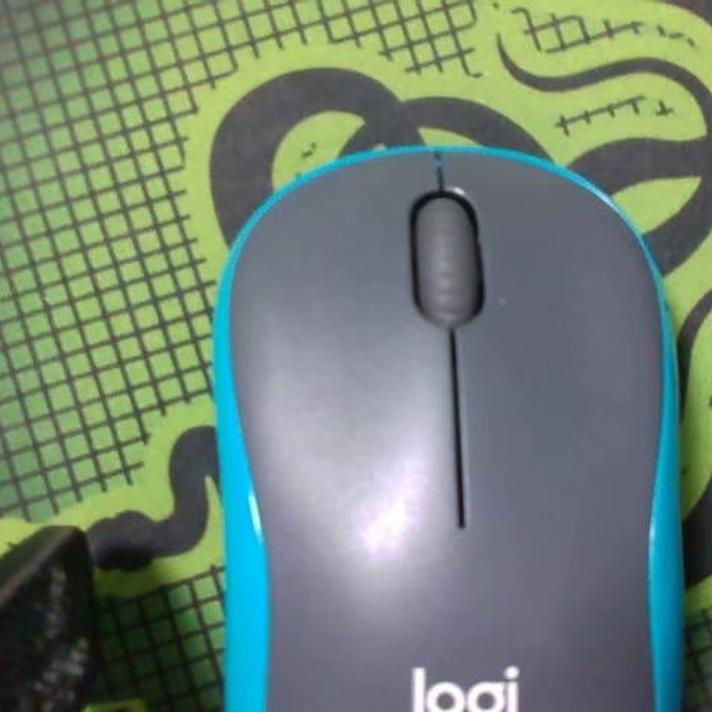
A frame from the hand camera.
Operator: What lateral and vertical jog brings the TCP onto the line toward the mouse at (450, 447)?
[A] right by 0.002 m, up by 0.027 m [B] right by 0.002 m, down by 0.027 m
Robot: A
